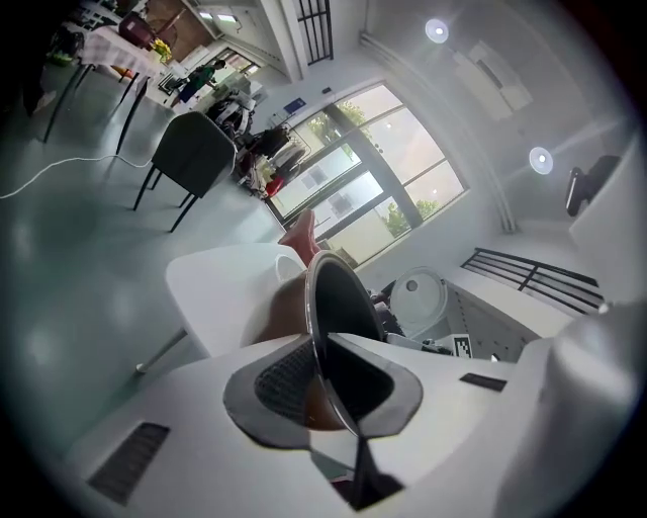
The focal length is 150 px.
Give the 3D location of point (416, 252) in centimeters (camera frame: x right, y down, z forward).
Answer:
(223.1, -26.1, 322.9)

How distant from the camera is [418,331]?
0.539 metres

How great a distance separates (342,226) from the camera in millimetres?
3432

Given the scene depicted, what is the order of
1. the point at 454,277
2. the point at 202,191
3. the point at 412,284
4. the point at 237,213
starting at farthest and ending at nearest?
the point at 454,277, the point at 237,213, the point at 202,191, the point at 412,284

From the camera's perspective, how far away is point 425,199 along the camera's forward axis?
3.208 metres

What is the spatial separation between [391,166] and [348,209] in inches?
61.28

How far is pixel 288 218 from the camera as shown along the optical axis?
3.471m

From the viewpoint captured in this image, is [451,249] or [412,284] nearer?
[412,284]

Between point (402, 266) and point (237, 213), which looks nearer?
point (237, 213)

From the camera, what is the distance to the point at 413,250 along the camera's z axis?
3.226 metres

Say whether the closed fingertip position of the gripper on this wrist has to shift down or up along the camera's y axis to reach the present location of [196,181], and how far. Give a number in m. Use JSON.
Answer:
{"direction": "up", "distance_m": 0.507}

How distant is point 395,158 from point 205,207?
4042 millimetres

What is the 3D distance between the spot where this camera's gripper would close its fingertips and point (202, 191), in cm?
102.7

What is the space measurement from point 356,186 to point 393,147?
1.479 meters

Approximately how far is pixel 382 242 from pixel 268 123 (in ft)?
12.823

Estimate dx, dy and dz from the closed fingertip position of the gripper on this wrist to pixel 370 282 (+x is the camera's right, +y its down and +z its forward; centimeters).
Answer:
(115.1, 38.8, 330.5)

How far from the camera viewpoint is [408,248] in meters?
3.227

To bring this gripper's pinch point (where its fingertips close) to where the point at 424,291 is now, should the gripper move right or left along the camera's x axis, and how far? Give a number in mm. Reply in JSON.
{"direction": "right", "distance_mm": 417}

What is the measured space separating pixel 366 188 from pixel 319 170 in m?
1.164

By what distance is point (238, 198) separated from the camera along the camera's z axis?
2389mm

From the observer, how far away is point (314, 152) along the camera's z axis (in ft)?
10.432

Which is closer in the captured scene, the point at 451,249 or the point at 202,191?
the point at 202,191

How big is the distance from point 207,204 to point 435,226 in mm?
4438

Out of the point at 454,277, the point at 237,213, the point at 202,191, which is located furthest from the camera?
the point at 454,277

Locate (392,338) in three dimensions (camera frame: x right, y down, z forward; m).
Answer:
(0.125, 0.129, 0.236)

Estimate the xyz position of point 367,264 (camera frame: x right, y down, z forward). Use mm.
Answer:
(1060, 22, 3344)

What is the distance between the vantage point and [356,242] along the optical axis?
3473mm
